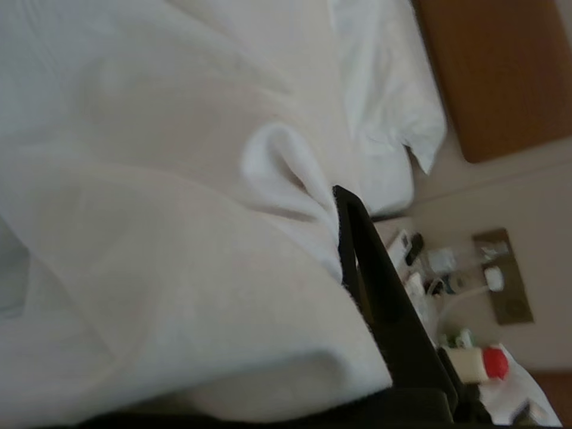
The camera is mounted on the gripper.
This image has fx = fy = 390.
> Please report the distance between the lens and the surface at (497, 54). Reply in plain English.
The depth of the surface at (497, 54) is 93.4 centimetres.
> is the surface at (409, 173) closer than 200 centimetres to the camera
yes
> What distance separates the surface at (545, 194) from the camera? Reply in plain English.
Judging by eye, the surface at (545, 194) is 95.8 centimetres from the camera.
